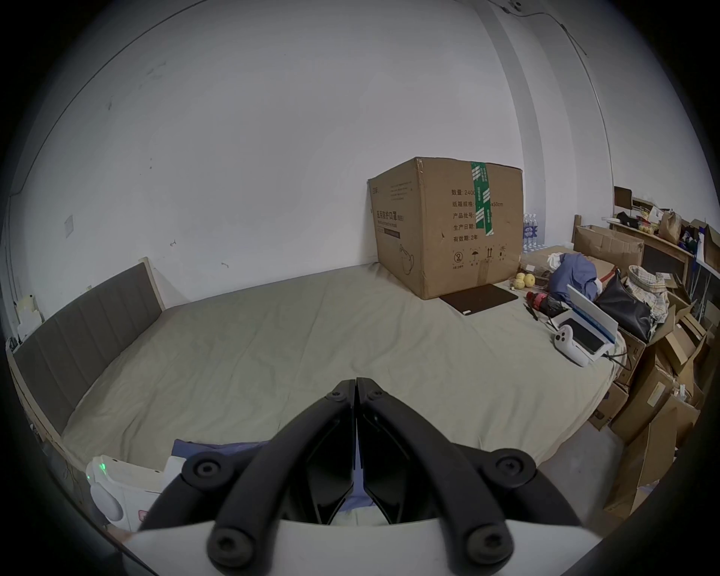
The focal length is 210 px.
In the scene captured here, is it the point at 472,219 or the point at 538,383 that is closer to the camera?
the point at 538,383

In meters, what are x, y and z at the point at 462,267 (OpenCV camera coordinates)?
(0.389, -0.079, 0.747)

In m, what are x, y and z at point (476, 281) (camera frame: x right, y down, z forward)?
(0.471, -0.027, 0.784)

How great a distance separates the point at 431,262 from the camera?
2.343ft

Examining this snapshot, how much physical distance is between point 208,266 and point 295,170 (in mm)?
766

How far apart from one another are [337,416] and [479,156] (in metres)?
1.745

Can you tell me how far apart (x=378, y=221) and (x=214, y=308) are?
995mm

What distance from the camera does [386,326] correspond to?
0.630 metres

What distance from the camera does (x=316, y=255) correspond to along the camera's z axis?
1.223m

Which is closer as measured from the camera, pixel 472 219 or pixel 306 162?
pixel 472 219

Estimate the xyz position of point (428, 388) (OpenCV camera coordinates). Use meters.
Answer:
(0.141, 0.206, 0.396)

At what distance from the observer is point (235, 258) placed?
1.114m

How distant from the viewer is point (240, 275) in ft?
3.789

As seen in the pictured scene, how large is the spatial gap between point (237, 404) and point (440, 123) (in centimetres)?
169.0

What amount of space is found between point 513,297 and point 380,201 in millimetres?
756

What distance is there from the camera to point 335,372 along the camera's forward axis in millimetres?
472

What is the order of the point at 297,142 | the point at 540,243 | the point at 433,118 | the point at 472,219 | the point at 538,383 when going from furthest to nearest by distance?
the point at 540,243 → the point at 433,118 → the point at 297,142 → the point at 472,219 → the point at 538,383

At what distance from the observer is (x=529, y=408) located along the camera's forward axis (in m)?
0.282

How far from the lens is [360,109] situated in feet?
3.107

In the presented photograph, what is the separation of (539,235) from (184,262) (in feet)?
8.821

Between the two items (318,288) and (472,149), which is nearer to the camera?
(318,288)

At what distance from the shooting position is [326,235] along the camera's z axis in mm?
1197

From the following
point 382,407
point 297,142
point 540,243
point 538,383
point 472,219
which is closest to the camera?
point 382,407
